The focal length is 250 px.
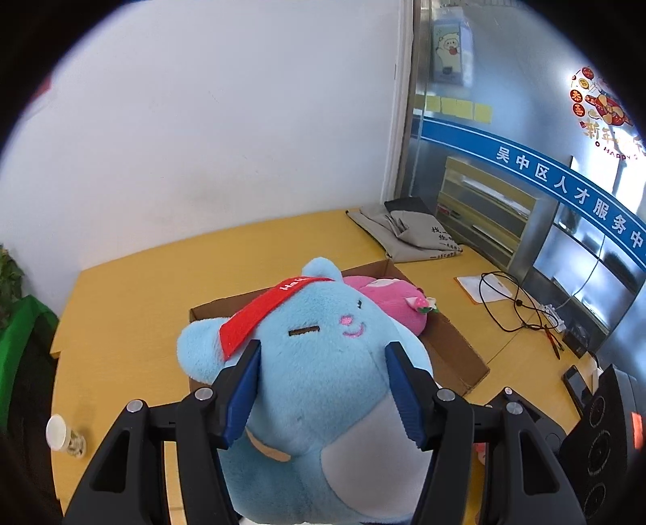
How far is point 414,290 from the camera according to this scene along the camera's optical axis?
418 mm

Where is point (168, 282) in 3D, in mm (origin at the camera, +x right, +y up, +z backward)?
(-421, -10, -573)

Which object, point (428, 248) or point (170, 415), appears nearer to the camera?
point (170, 415)

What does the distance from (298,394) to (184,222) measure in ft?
2.66

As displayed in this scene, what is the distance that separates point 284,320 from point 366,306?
1.80 inches

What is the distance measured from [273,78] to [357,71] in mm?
311

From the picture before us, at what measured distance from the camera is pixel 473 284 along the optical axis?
2.079 feet

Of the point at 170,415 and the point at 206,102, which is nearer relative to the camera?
the point at 170,415

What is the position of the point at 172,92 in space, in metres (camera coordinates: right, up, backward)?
(-0.435, 0.535, -0.453)

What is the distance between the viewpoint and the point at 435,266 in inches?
27.55

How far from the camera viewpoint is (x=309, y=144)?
76.2 cm

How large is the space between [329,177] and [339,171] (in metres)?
0.05

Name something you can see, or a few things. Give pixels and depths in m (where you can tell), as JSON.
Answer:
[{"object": "paper cup", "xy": [64, 437]}, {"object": "pink plush", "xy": [397, 302], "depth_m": 0.402}, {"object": "blue plush", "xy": [324, 319], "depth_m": 0.122}, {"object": "cardboard box", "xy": [452, 343], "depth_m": 0.412}, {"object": "phone", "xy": [575, 383]}]

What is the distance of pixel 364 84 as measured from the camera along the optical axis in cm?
68.7

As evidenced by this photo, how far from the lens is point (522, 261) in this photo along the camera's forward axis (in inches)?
25.49

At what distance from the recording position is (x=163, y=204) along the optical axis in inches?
25.50

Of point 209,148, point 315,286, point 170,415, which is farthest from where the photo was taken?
point 209,148

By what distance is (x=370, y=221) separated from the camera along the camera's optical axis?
33.19 inches
